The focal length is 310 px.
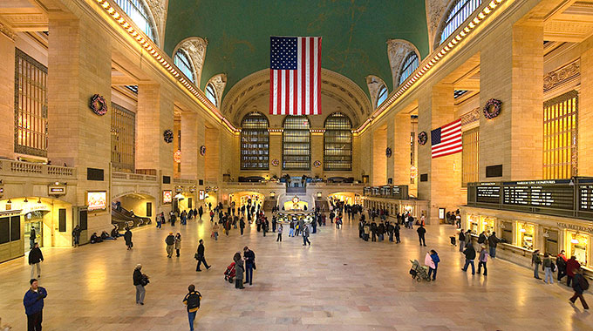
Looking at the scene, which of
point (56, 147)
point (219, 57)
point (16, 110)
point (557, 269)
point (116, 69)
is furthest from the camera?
point (219, 57)

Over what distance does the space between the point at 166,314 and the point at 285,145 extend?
44.2 meters

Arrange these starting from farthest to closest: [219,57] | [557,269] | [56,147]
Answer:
1. [219,57]
2. [56,147]
3. [557,269]

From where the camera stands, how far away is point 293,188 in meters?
38.1

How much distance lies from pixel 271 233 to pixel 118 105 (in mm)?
21775

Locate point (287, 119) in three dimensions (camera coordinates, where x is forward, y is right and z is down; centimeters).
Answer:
(4994, -150, -748)

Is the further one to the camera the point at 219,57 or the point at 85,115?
the point at 219,57

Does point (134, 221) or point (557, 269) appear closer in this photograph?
point (557, 269)

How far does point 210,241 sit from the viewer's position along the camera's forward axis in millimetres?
14945

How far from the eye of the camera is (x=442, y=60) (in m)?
21.1

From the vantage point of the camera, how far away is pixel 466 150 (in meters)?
30.1

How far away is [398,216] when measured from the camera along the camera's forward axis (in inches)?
768

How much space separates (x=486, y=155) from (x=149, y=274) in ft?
52.9

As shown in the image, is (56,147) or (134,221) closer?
(56,147)

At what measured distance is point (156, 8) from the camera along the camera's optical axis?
70.7 feet

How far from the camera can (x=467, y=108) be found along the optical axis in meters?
29.5

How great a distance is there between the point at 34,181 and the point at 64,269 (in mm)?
3950

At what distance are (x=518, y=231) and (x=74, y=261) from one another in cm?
1637

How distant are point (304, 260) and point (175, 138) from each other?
34.8 m

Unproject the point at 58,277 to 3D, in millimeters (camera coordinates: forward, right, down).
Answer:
(9047, -7030, 3315)

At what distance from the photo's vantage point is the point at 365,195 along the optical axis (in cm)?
3588

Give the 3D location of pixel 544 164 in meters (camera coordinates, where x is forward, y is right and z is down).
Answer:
(19.41, 15.74, -0.08)

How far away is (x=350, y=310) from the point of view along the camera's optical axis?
268 inches
